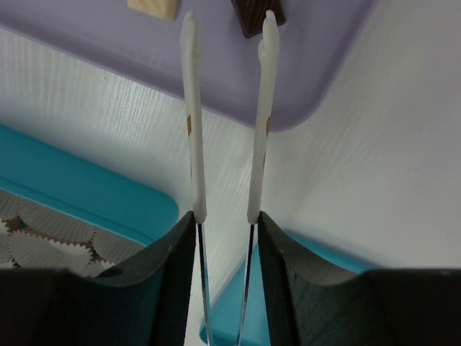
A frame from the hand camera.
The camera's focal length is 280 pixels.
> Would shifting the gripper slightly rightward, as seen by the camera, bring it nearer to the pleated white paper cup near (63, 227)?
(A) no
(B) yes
A
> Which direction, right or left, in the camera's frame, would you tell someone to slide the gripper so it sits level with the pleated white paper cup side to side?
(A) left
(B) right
A
